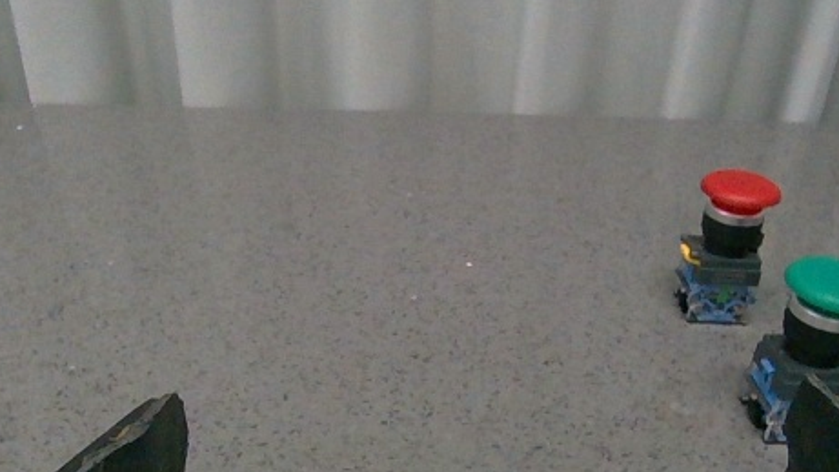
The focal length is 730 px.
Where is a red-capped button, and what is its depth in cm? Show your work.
Location: (737, 192)
Edges: (707, 193), (779, 193)
Size in pixels = 779 - 707 = 72 px
Real size: about 3.6 cm
Distance = focal length * real size / size in pixels = 730 * 3.6 / 72 = 36.5 cm
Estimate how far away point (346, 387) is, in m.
0.339
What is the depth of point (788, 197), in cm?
53.5
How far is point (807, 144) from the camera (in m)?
0.634
